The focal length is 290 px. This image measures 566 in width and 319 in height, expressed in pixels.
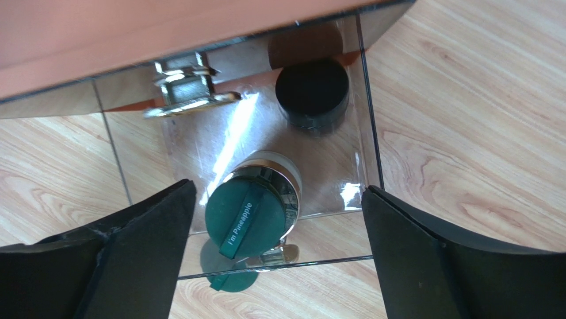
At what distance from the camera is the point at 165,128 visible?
0.240 m

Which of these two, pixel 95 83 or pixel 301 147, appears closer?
pixel 95 83

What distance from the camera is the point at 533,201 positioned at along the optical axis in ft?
0.697

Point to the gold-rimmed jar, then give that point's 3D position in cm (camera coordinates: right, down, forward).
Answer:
[251, 216], at (-1.6, 3.5, 17.2)

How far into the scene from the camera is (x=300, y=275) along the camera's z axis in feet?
0.814

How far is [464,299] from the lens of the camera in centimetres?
6.6

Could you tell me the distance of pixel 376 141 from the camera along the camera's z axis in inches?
8.65

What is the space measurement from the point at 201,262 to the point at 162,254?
5.93 inches

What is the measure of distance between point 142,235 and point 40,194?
252 mm

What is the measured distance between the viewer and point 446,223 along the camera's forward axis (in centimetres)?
9.3

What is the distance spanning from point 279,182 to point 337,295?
5.35 inches

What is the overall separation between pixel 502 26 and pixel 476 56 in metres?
0.024

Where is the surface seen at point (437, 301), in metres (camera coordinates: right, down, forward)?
(0.044, 0.039, 0.077)

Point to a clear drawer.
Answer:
(193, 143)

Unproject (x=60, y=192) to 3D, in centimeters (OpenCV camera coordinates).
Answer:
(-20.5, 3.2, 26.5)

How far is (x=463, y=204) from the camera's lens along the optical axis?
22.0 cm

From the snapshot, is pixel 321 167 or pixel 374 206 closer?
pixel 374 206

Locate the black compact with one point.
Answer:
(312, 93)

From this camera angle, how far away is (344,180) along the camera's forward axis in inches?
8.99

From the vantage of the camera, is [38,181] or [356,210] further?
[38,181]
